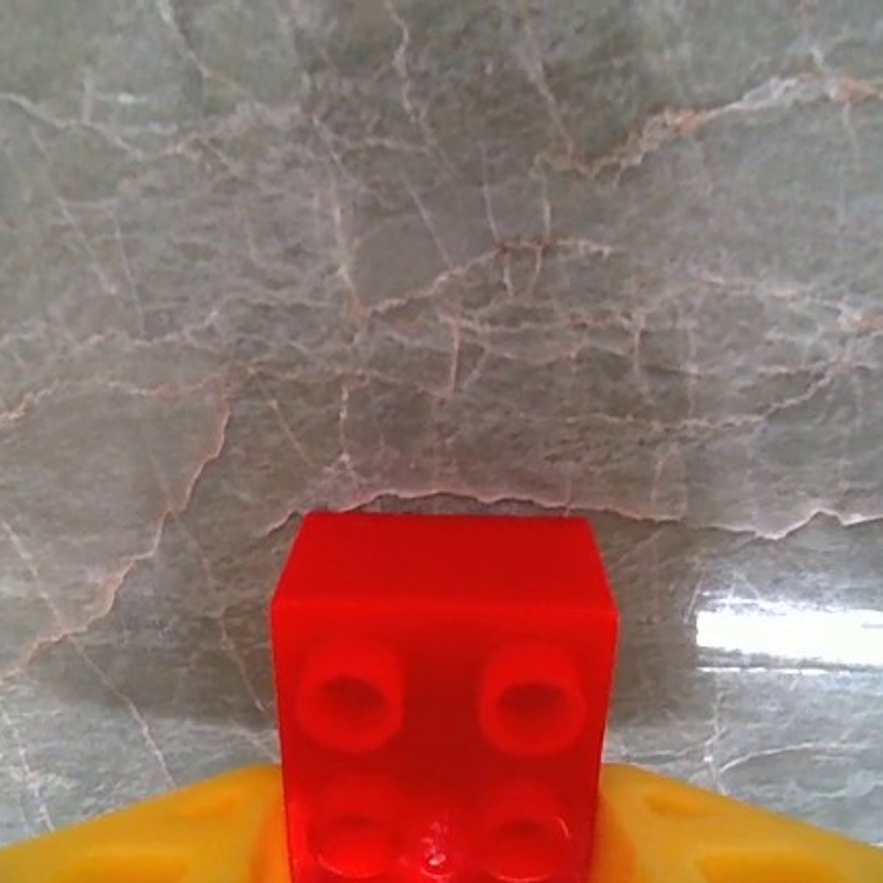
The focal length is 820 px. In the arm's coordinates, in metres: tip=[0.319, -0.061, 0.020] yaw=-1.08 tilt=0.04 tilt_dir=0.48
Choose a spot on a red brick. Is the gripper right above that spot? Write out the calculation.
Red brick: pixel (442, 687)
Spot straight below the gripper: (437, 801)
Offset right in the image ≈ 0.001 m
Offset up in the image ≈ 0.022 m
Image right, in the arm's axes = (cos(yaw), sin(yaw)) = (cos(-1.08), sin(-1.08)) = (0.471, -0.882)
Image up, in the arm's axes = (-sin(yaw), cos(yaw)) = (0.882, 0.471)
Move = offset right × image right + offset up × image up = 0.001 × (0.471, -0.882) + 0.022 × (0.882, 0.471) = (0.020, 0.009) m
Goal = tip + move = (0.319, -0.061) + (0.020, 0.009) = (0.339, -0.052) m
Distance to move = √(0.020² + 0.009²) = 0.022 m
Lined up (within 0.02 m)? 0.022 ≥ 0.02, so no
